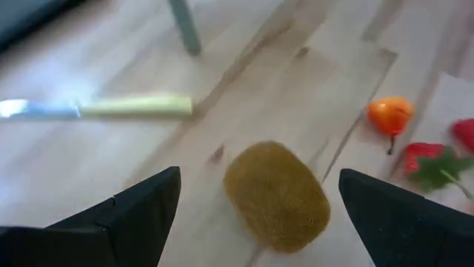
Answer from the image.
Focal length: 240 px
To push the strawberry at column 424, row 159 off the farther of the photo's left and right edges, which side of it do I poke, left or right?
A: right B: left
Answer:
A
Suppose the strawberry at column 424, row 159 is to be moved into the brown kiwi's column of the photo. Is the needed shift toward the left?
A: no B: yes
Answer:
B
